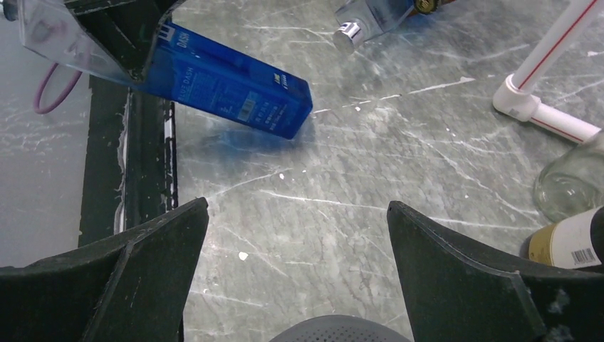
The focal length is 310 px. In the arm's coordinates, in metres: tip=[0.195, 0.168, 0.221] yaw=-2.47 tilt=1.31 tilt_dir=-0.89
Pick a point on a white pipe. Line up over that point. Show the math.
White pipe: at (580, 14)
Spot straight below the gripper: (312, 268)
Error right in the picture ≈ 0.248 m
Error up in the picture ≈ 0.199 m
Picture right, in the arm's axes = (cos(yaw), sin(yaw)) = (cos(-2.47), sin(-2.47)) = (-0.783, -0.622)
Picture up, in the arm's axes = (-sin(yaw), cos(yaw)) = (0.622, -0.783)
Move = error right * picture right + error up * picture up = 0.248 * (-0.783, -0.622) + 0.199 * (0.622, -0.783) = (-0.070, -0.310) m
Goal = tip + move = (0.195, 0.168) + (-0.070, -0.310) = (0.125, -0.142) m
Distance to move = sqrt((-0.070)^2 + (-0.310)^2) = 0.318 m
Already lined up (within 0.02 m)? 0.318 >= 0.02, so no
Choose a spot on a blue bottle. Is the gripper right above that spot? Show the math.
Blue bottle: at (206, 76)
Spot straight below the gripper: (312, 268)
Error right in the picture ≈ -0.103 m
Error up in the picture ≈ 0.173 m
Picture right, in the arm's axes = (cos(yaw), sin(yaw)) = (cos(-2.47), sin(-2.47)) = (-0.783, -0.622)
Picture up, in the arm's axes = (-sin(yaw), cos(yaw)) = (0.622, -0.783)
Move = error right * picture right + error up * picture up = -0.103 * (-0.783, -0.622) + 0.173 * (0.622, -0.783) = (0.188, -0.071) m
Goal = tip + move = (0.195, 0.168) + (0.188, -0.071) = (0.383, 0.097) m
Distance to move = sqrt(0.188^2 + (-0.071)^2) = 0.201 m
Lined up (within 0.02 m)? 0.201 >= 0.02, so no
